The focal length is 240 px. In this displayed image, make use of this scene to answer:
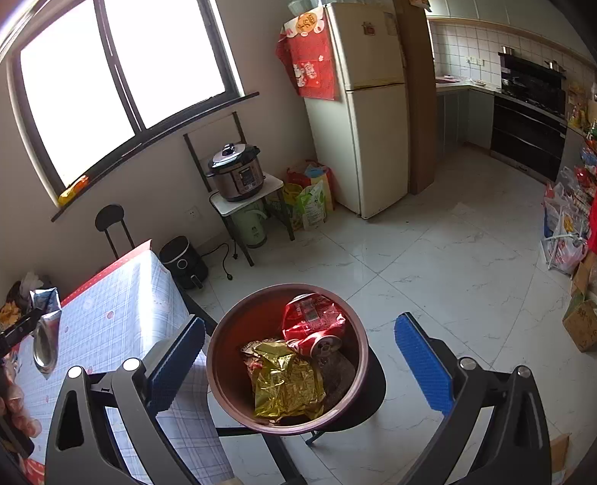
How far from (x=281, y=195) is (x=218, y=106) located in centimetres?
70.2

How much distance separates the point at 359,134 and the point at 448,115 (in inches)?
56.29

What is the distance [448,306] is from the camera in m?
0.967

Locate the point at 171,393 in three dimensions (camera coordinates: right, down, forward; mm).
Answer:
(-51, 61, 70)

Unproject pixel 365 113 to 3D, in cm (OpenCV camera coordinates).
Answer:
(35.2, -68.1, 107.8)

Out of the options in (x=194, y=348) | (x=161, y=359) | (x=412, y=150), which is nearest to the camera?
(x=161, y=359)

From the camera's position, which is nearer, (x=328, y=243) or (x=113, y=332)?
(x=113, y=332)

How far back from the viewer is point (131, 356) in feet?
1.019

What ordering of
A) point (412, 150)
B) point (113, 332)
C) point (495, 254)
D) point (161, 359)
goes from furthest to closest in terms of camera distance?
1. point (412, 150)
2. point (495, 254)
3. point (113, 332)
4. point (161, 359)

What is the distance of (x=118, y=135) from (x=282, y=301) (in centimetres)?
149.8

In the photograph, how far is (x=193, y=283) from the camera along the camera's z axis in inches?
54.97

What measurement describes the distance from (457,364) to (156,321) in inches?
17.69

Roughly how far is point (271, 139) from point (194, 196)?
25.78 inches

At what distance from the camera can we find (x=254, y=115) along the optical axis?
4.499 feet

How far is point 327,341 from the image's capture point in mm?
308

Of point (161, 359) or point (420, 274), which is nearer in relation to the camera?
point (161, 359)

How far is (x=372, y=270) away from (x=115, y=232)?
5.285 ft

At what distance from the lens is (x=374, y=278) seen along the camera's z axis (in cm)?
120.5

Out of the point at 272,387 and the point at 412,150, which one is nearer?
the point at 272,387

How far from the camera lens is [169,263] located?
1.278 metres

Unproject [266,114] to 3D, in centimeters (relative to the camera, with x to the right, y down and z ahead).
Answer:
(-21.3, -86.0, 140.8)

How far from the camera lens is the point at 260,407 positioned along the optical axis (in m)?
0.277

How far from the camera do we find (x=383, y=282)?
1178 mm
